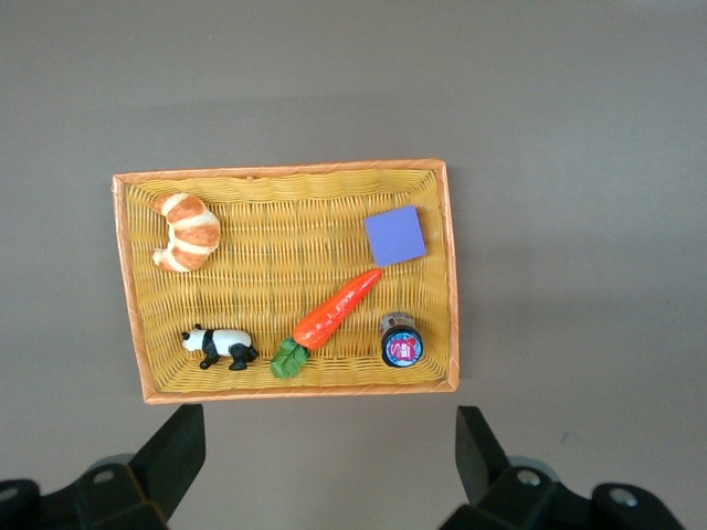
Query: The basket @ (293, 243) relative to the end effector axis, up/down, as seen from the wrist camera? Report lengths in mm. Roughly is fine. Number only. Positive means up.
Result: 61
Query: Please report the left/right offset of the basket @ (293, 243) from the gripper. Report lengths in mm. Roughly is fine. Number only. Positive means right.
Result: -75
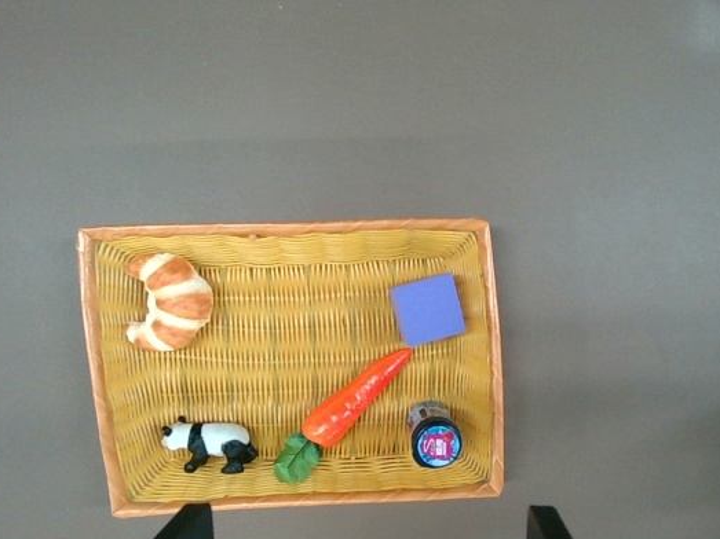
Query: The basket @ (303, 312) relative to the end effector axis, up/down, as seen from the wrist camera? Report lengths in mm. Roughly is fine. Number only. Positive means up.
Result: 51
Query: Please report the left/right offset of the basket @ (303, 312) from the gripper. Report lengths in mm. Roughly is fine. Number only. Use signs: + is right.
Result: -99
